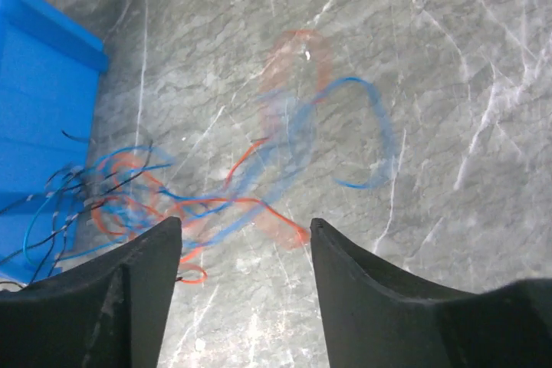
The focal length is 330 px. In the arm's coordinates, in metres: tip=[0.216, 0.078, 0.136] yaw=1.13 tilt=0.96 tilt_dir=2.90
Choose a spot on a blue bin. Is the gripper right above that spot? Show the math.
Blue bin: pixel (17, 63)
Spot straight below the gripper: (294, 214)
Gap right in the image ≈ -0.190 m
Gap up in the image ≈ 0.112 m
Image right, in the arm's axes = (cos(yaw), sin(yaw)) = (cos(1.13), sin(1.13)) = (0.427, 0.904)
Image up, in the arm's axes = (-sin(yaw), cos(yaw)) = (-0.904, 0.427)
Move = gap right × image right + gap up × image up = -0.190 × (0.427, 0.904) + 0.112 × (-0.904, 0.427) = (-0.182, -0.124) m
New position = tip + move = (0.216, 0.078) + (-0.182, -0.124) = (0.034, -0.046) m
Distance to move = √((-0.182)² + (-0.124)²) = 0.220 m
Lined up (within 0.02 m)? 0.220 ≥ 0.02, so no
